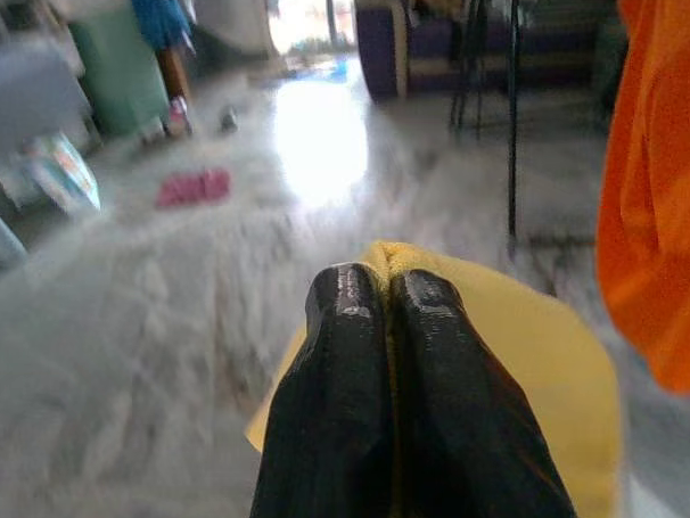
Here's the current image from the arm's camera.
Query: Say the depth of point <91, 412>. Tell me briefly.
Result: The camera sees point <91, 412> at a depth of 89.5 cm.
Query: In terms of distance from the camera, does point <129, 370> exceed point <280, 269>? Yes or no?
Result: No
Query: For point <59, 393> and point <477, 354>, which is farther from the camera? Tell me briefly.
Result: Of point <59, 393> and point <477, 354>, the one sitting further away is point <59, 393>.
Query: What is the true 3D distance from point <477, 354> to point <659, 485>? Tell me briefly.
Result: Going straight from point <477, 354> to point <659, 485> covers 85.4 cm.
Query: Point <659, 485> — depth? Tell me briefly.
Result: The z-distance from the camera to point <659, 485> is 69.5 cm.
